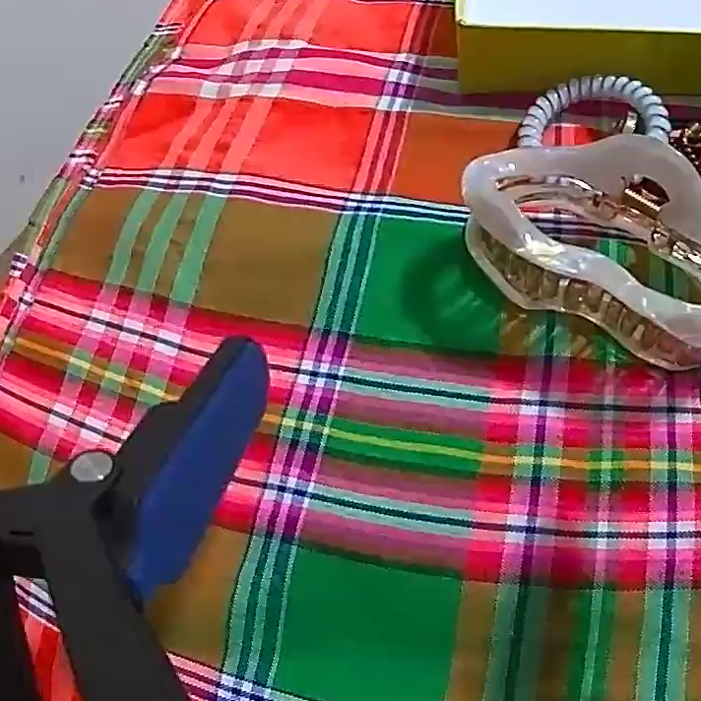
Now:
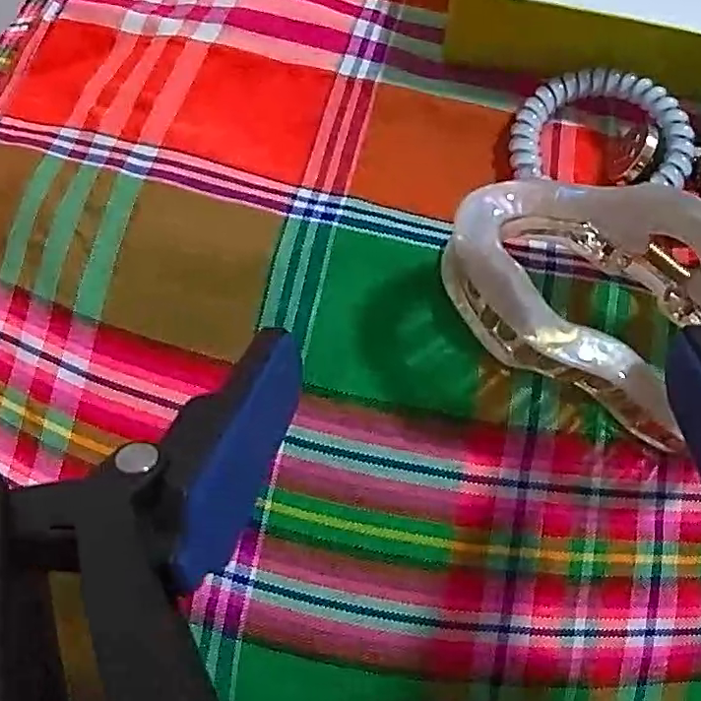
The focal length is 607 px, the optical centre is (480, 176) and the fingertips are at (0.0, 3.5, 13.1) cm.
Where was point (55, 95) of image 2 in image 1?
[148, 148]
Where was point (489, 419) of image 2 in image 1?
[512, 353]
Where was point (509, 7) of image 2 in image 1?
[508, 35]
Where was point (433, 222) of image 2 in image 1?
[458, 206]
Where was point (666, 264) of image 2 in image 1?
[640, 204]
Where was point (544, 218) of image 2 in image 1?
[539, 179]
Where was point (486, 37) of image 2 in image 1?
[492, 64]
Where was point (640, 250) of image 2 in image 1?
[617, 194]
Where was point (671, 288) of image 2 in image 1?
[654, 228]
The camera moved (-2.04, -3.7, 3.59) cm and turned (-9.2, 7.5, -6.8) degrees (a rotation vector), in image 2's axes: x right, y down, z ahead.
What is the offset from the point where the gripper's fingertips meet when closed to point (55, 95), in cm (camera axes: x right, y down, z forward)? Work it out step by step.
Same point in image 1: (148, 148)
Lens distortion: large, but it has little effect on this depth
Without the rotation = (148, 148) rotated by (9.2, -7.5, 6.8) degrees = (38, -7)
Disparity in y = -7 - 95 = -102 px
Pixels from centre = -7 - 176 = -183 px
Depth = (focal length × move down - pixels from centre × move ahead) / disparity = (607 × (-3.7) - (-183) × 3.59) / (-102) = (-2245.9 - (-656.97)) / (-102) = -1588.93 / (-102) = 15.6 cm
Right of the camera ≈ -13.4 cm
Down from the camera ≈ -2.6 cm
From the fingertips = (right, down, depth) - fingertips = (-13.4, -2.6, 15.6) - (0.0, 3.5, 13.1) = (-13.4, -6.1, 2.5) cm
Between the fingers? no
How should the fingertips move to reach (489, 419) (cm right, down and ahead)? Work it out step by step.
Same point in image 1: (512, 353)
Lens distortion: small
Without the rotation = (512, 353) rotated by (9.2, -7.5, 6.8) degrees = (418, 249)
Disparity in y = 249 - 419 = -170 px
Pixels from centre = 249 - 176 = 73 px
Depth = (focal length × move down - pixels from centre × move ahead) / disparity = (607 × (-3.7) - 73 × 3.59) / (-170) = (-2245.9 - 262.07) / (-170) = -2507.97 / (-170) = 14.8 cm
Right of the camera ≈ 0.2 cm
Down from the camera ≈ 6.3 cm
From the fingertips = (right, down, depth) - fingertips = (0.2, 6.3, 14.8) - (0.0, 3.5, 13.1) = (0.2, 2.8, 1.7) cm
Between the fingers? no
